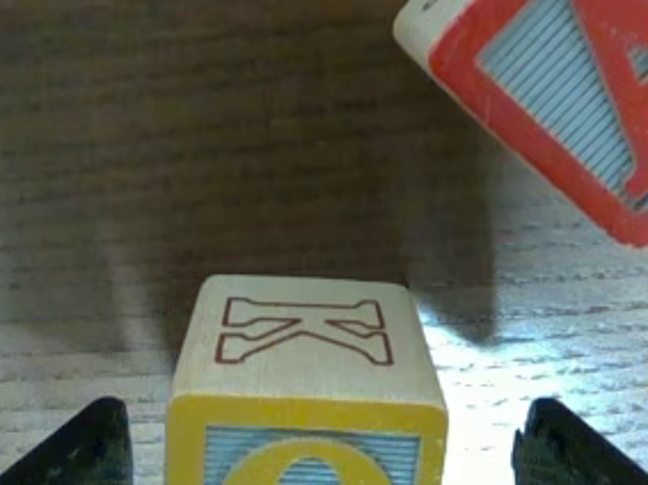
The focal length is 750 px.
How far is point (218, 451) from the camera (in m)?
0.078
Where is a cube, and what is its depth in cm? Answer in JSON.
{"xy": [305, 415], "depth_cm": 7.7}
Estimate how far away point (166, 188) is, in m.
0.101
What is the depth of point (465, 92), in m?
0.067
